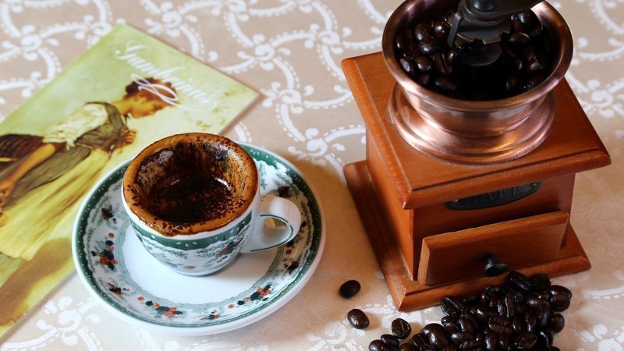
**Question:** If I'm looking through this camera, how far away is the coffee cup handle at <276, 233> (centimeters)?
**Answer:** 55.6 cm

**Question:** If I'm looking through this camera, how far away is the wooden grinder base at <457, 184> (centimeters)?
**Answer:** 50.3 cm

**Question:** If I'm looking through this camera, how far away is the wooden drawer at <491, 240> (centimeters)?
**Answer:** 53.5 cm

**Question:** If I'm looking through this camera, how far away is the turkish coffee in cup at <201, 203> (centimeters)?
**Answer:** 54.4 cm

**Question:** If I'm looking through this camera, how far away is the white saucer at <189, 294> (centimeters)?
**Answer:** 55.2 cm

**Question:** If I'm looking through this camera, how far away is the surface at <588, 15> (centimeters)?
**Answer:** 68.2 cm

